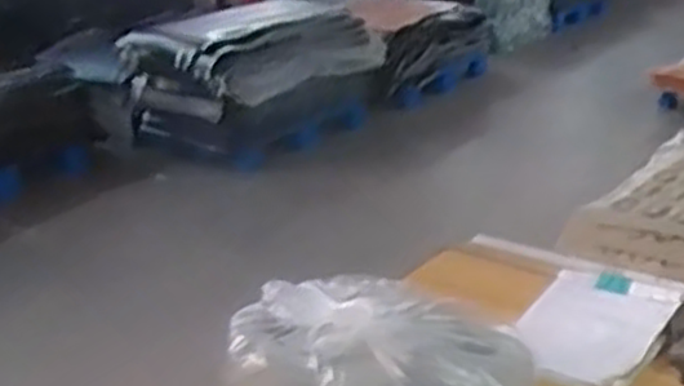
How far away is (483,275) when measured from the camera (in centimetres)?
160.3

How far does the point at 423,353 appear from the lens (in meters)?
1.119

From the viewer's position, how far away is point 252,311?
121.1 cm

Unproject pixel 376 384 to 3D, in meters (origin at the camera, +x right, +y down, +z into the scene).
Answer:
(0.040, 0.223, 1.081)

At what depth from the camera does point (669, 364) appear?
1.215 meters

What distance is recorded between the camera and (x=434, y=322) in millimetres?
1161

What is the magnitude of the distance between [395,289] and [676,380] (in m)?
0.399

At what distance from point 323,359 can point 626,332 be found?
0.477 metres

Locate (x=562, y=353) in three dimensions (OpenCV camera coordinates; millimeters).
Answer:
(305, 222, 1267)

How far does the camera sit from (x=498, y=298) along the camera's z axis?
1569 mm

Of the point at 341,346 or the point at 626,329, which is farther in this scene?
the point at 626,329

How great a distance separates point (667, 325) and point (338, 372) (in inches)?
20.05

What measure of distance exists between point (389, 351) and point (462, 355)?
0.089 meters

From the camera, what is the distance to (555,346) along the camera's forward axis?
4.204ft

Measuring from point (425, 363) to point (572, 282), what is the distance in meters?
0.456

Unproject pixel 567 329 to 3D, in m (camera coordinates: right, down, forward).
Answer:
(0.326, 0.198, 1.323)

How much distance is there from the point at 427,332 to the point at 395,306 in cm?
6.4

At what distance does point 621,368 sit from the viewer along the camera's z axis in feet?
4.073

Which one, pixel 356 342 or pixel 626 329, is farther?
pixel 626 329

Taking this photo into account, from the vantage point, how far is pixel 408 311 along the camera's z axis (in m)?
1.180
